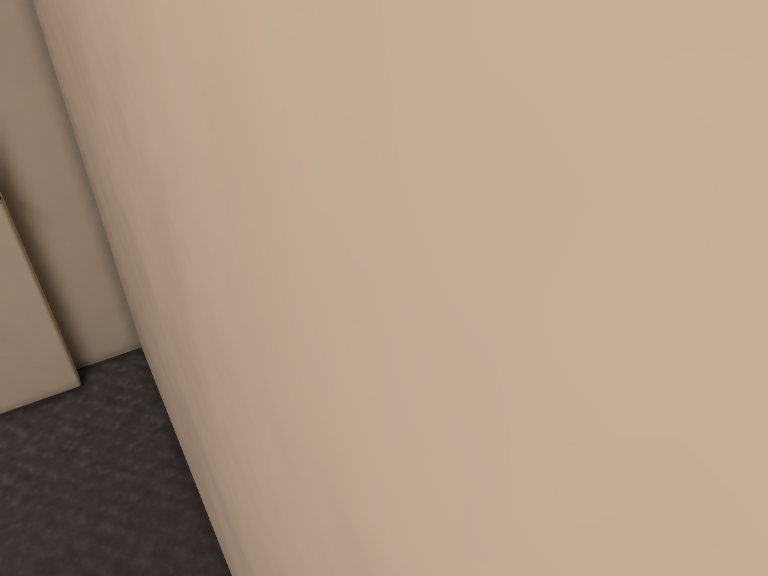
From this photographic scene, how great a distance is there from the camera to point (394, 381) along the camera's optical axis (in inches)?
8.54

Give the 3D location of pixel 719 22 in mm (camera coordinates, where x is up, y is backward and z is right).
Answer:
(32, -81, 41)

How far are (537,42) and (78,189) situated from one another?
1814 mm

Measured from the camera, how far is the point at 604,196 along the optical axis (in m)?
0.107

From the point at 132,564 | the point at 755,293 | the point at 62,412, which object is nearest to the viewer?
the point at 755,293

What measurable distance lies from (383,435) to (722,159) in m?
0.179

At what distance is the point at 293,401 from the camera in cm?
36.4

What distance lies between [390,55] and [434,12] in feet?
0.074

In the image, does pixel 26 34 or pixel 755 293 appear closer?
pixel 755 293

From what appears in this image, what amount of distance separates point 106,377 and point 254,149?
1.978 meters

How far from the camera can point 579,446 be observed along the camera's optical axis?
5.32 inches

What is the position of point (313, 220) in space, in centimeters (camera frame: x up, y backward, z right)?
(2.4, -23.8, -2.5)

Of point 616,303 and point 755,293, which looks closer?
point 755,293

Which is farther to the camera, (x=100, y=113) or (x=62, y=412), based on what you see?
(x=62, y=412)

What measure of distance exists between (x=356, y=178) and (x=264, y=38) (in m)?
0.069

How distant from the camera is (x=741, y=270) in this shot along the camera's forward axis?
8.9 cm

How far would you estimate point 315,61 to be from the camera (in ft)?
0.630

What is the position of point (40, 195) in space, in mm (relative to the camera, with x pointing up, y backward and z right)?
(235, -1673, -872)

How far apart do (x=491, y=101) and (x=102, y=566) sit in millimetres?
1802

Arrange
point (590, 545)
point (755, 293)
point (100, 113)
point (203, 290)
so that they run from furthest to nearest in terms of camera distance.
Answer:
point (100, 113), point (203, 290), point (590, 545), point (755, 293)

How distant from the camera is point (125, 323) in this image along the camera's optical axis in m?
2.055

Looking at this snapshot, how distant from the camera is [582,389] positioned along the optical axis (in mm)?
128

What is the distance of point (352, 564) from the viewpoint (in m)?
0.361
